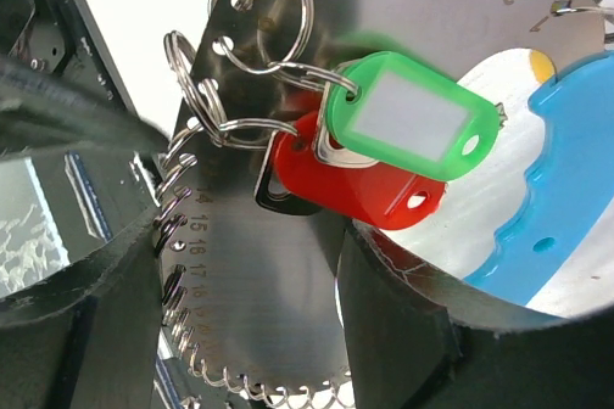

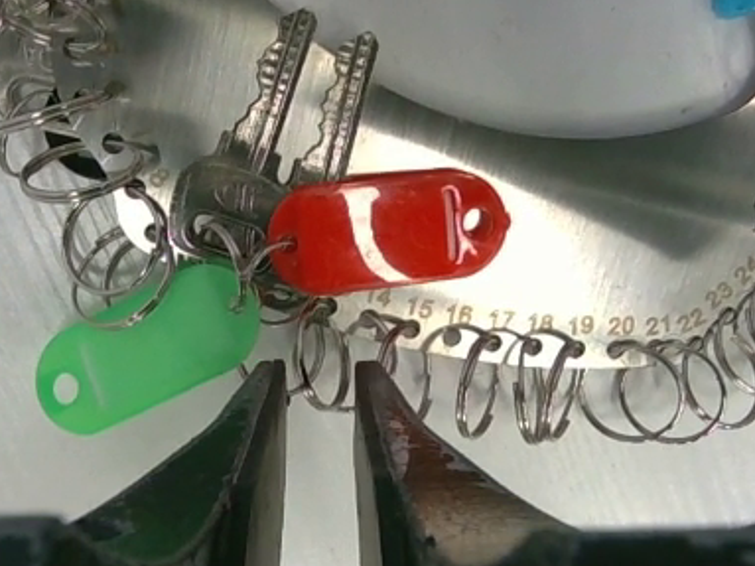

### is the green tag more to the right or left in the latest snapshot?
left

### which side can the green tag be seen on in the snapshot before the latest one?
right

